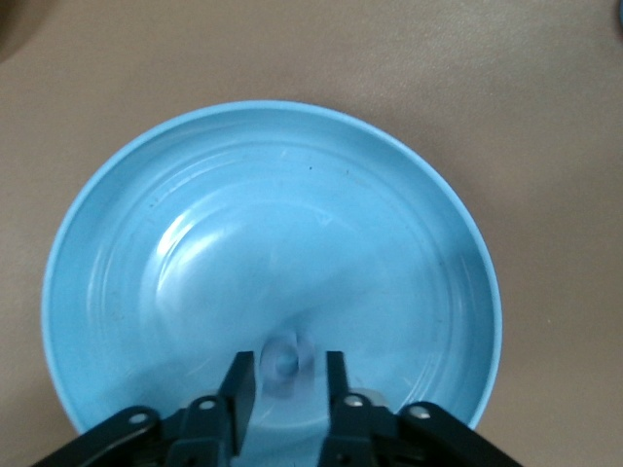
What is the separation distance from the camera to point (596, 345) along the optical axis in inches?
7.42

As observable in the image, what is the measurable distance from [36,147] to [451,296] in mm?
208

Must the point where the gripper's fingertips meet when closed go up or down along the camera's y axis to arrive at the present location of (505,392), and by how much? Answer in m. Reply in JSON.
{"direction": "down", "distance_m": 0.022}

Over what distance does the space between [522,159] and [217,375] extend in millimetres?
181

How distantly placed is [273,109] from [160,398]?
0.151 meters

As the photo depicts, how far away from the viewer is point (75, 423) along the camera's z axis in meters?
0.170

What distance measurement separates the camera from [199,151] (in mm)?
163

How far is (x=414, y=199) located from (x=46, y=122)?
17.6 centimetres

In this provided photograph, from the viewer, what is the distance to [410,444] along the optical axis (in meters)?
0.103

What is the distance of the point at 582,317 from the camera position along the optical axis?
186 mm

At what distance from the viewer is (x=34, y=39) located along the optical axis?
0.564 ft

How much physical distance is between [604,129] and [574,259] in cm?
6.1

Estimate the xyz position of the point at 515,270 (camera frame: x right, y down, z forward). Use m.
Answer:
(0.099, 0.018, 0.183)

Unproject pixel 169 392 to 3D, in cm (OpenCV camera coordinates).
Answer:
(-7.3, 8.0, 18.9)

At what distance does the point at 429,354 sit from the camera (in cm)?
17.9

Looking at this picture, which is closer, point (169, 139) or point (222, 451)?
point (222, 451)

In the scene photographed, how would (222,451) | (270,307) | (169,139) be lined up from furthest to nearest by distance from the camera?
(270,307) > (169,139) > (222,451)

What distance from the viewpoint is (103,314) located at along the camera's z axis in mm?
179

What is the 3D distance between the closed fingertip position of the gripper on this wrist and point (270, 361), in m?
0.024

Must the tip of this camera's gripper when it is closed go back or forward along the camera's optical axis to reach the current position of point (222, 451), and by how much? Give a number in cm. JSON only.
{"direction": "back", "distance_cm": 7.2}

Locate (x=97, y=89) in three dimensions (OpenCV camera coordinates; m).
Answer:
(-0.101, -0.068, 0.175)

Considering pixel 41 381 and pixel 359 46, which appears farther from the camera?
pixel 41 381

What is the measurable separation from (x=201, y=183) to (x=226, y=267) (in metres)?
0.041

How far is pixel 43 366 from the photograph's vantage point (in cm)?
19.9

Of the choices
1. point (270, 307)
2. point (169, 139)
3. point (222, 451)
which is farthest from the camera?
point (270, 307)

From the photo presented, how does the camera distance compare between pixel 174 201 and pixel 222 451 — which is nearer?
pixel 222 451

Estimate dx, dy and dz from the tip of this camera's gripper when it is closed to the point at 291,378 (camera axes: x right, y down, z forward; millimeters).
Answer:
(0, 11, 22)
